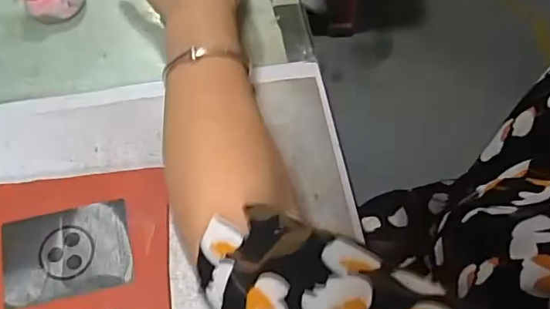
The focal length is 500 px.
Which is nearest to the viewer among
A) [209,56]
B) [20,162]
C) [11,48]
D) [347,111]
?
[209,56]

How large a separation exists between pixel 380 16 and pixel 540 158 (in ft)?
3.819

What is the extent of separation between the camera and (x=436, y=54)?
4.456 ft

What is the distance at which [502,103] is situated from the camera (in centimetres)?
131.9

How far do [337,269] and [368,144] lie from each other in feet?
3.866

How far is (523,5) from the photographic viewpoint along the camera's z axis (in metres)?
1.303

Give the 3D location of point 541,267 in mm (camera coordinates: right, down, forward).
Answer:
(94, 40, 181)

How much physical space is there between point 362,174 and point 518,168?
110.6cm

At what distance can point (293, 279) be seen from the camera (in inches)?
7.84

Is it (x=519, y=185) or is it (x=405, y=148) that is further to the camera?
(x=405, y=148)

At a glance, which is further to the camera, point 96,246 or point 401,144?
point 401,144

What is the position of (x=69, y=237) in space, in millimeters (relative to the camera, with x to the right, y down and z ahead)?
(-142, 58, 337)

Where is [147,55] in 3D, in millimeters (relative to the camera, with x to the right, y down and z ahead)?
(-109, -85, 426)

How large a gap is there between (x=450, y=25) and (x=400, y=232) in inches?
40.82

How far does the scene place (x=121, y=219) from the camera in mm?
344

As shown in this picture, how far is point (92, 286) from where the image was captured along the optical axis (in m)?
0.325

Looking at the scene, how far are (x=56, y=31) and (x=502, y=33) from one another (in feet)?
3.992

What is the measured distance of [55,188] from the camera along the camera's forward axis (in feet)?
1.170

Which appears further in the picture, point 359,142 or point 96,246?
point 359,142

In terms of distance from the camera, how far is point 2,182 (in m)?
0.366

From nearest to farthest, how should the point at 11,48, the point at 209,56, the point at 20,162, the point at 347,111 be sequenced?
the point at 209,56 < the point at 20,162 < the point at 11,48 < the point at 347,111

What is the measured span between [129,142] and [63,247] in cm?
9.3

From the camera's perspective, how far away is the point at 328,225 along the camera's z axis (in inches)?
14.04
